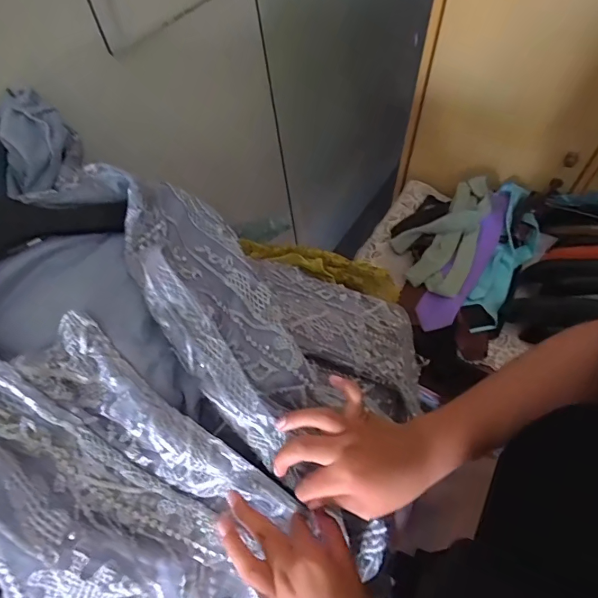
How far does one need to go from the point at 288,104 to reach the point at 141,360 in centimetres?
98.3

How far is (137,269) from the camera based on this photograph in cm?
42.6

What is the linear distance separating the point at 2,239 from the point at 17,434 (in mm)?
182

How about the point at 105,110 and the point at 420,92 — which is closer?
the point at 105,110

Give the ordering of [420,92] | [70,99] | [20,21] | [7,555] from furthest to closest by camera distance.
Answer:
1. [420,92]
2. [70,99]
3. [20,21]
4. [7,555]

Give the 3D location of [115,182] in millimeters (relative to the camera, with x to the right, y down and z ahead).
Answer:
(-196, -124, 443)

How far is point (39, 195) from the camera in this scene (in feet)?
1.34

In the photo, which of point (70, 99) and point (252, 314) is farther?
point (70, 99)

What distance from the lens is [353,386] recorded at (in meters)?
0.36

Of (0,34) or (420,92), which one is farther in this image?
(420,92)

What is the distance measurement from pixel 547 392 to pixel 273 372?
23.8 centimetres

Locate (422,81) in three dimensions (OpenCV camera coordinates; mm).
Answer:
(264, -465, 890)

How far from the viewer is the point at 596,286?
69.5 centimetres

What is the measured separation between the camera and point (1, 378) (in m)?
0.33

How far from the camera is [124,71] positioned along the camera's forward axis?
2.481 feet

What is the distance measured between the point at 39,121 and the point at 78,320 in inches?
8.49

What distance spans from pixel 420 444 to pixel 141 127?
0.81 metres

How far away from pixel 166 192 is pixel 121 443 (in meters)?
0.27

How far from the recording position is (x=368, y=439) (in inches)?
13.32

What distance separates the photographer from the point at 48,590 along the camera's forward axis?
0.32 m

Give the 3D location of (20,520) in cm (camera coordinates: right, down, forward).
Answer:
(-20.5, 16.3, 30.6)

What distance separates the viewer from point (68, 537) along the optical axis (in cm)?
31.9

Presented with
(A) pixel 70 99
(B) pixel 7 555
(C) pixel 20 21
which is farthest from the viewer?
(A) pixel 70 99
